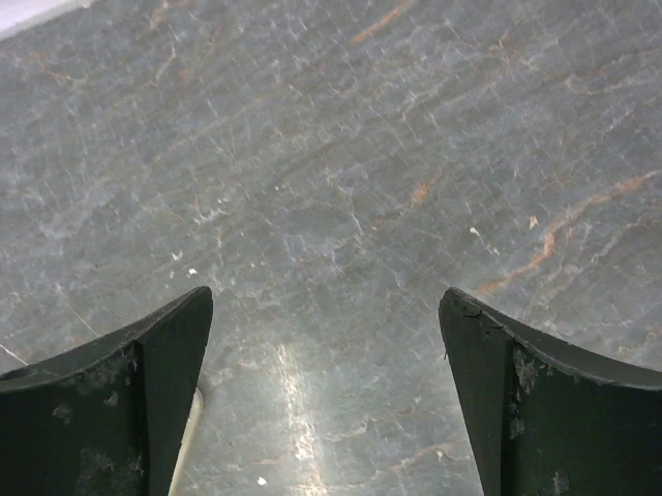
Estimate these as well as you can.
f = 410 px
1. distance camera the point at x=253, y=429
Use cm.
Depth: 36.7 centimetres.
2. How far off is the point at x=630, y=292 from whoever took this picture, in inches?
12.4 inches from the camera.
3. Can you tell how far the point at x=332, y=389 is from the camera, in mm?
356 millimetres from the camera.
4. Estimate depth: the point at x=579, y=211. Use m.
That's 0.330 metres.
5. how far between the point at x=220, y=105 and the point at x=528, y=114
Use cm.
Roughly 29.6 centimetres in a straight line.
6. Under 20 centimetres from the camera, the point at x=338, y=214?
no
